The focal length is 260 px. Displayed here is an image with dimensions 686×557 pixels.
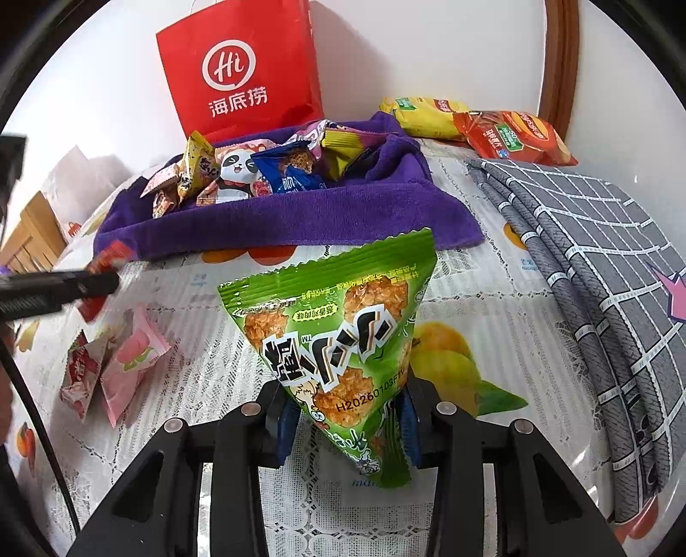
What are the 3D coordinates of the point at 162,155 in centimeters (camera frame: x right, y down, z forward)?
(-42.2, -30.9, 43.2)

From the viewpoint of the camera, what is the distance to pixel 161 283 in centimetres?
17.5

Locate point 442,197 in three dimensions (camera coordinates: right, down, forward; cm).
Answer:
(6.5, -6.5, 16.5)

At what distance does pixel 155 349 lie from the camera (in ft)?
0.394

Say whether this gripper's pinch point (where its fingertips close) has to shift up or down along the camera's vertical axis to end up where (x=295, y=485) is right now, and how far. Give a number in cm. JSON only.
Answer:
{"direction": "down", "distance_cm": 4.4}

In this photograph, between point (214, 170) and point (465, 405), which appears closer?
point (465, 405)

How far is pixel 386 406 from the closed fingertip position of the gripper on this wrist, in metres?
0.053

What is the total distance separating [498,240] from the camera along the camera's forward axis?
0.173 meters

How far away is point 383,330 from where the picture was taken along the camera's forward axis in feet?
0.231

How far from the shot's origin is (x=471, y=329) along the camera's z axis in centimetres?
12.8

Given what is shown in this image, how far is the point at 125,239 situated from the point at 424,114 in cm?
40.5

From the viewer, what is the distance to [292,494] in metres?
0.083

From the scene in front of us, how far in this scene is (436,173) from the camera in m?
0.250

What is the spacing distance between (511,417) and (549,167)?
293 millimetres

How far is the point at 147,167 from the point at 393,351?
2.274 ft

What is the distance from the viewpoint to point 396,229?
0.556ft

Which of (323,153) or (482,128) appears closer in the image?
(323,153)

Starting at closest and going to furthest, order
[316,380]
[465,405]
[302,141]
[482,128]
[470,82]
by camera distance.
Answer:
[316,380] < [465,405] < [302,141] < [482,128] < [470,82]

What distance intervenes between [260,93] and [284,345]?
1.246ft

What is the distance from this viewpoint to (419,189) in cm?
15.9

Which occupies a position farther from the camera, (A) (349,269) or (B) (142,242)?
(B) (142,242)

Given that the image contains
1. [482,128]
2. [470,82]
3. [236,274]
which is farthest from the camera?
[470,82]

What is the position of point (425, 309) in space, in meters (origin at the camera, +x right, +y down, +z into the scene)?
(0.042, 0.010, 0.140)

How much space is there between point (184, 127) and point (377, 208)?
38.7 cm

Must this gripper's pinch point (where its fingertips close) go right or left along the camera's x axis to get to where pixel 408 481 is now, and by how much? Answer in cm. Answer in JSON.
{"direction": "right", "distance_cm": 2.3}

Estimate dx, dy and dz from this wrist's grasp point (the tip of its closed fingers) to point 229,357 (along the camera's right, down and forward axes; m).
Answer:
(-0.065, 0.000, 0.001)

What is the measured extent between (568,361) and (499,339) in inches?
1.92
